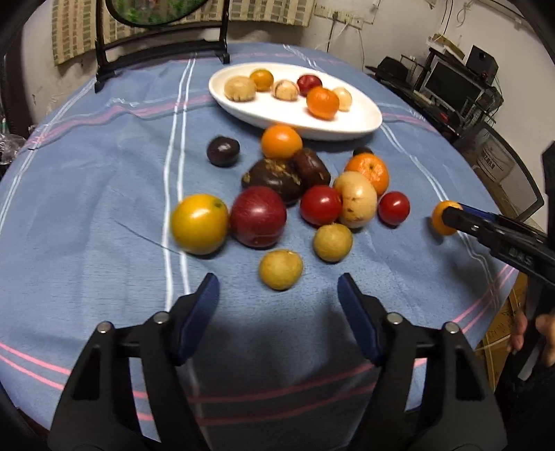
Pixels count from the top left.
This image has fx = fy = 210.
**Question:** Depth of the spot at pixel (x=432, y=241) from the viewer in centimetres? Digits only.
**Answer:** 17.6

**Question:** Depth of the spot at pixel (x=279, y=201) from the viewer in centimetres? Digits only.
**Answer:** 13.6

**Question:** Depth of the spot at pixel (x=266, y=65) from the viewer in centimetres? Digits only.
**Answer:** 31.8

**Question:** Depth of the spot at pixel (x=359, y=367) from the viewer in centimetres? Digits only.
**Answer:** 9.9

**Question:** Depth of the spot at pixel (x=408, y=249) from the viewer in centimetres? Digits only.
**Answer:** 16.5

**Question:** Depth of the spot at pixel (x=231, y=116) from the viewer in centimetres? Digits only.
**Answer:** 24.0

**Question:** Is the spot at pixel (x=351, y=70) less than 90 cm away from where the picture was taken? True or false?
**Answer:** true

